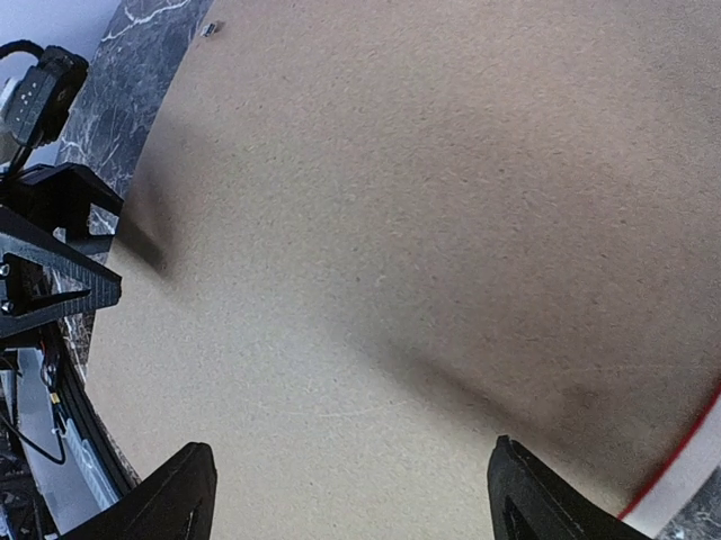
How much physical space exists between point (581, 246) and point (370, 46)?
4.72 inches

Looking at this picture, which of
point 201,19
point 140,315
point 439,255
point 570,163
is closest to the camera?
point 570,163

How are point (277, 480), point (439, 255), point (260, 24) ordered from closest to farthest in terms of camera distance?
point (439, 255), point (277, 480), point (260, 24)

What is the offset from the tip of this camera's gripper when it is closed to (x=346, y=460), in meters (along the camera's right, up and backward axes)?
(-0.002, -0.027, -0.054)

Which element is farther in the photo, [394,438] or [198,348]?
[198,348]

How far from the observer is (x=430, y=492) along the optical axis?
0.129 metres

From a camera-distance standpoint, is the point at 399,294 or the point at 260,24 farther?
the point at 260,24

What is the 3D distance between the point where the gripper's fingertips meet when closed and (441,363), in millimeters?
52

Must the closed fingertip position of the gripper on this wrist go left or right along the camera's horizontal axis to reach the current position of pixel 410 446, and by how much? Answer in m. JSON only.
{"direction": "right", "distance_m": 0.022}

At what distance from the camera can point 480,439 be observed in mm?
121

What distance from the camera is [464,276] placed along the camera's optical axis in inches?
5.05

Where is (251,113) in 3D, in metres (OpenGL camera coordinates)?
(-0.051, 0.082, -0.185)

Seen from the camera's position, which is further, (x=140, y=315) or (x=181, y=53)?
(x=181, y=53)

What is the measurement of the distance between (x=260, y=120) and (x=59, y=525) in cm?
84.7

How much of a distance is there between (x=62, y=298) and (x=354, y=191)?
15.6 centimetres

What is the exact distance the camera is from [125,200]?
24.8 cm

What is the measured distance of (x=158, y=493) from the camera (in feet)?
0.211

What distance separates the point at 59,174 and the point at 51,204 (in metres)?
0.020

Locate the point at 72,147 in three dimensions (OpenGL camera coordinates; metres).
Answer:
(-0.380, 0.168, -0.415)

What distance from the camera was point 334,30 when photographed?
0.528 feet

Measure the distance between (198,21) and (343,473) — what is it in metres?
0.338

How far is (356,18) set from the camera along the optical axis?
0.507 ft

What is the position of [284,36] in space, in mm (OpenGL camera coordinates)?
(-35, 124, -177)

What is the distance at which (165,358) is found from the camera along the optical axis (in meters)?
0.214

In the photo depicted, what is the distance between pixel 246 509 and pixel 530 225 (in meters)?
0.196

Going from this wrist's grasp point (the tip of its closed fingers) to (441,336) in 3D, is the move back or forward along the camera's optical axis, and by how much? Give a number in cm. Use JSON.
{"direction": "forward", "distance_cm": 3.8}

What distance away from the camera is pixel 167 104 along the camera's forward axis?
230 mm
